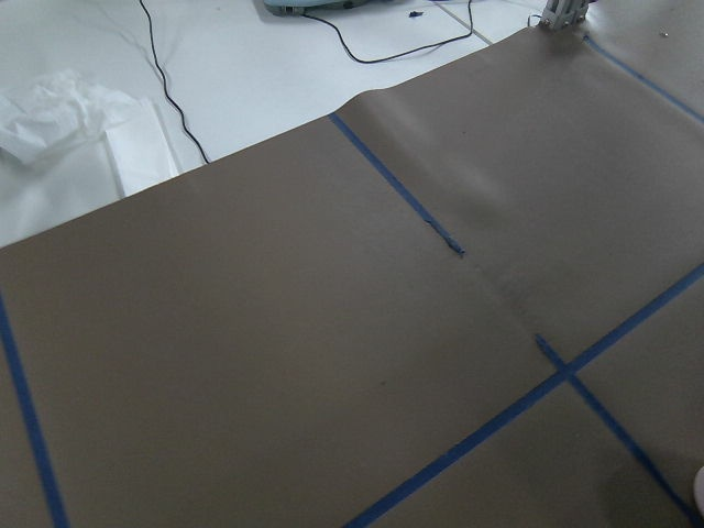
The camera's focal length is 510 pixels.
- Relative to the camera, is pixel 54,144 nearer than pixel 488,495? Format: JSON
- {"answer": false}
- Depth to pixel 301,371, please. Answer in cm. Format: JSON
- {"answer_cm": 44.4}
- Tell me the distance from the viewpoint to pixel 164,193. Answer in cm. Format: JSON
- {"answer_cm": 54.3}
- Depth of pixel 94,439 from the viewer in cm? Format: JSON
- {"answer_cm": 40.6}
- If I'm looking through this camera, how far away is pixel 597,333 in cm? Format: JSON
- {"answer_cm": 47.5}
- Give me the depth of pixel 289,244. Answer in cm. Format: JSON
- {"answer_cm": 51.4}
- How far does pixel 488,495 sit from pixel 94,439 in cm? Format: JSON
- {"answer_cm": 31.4}
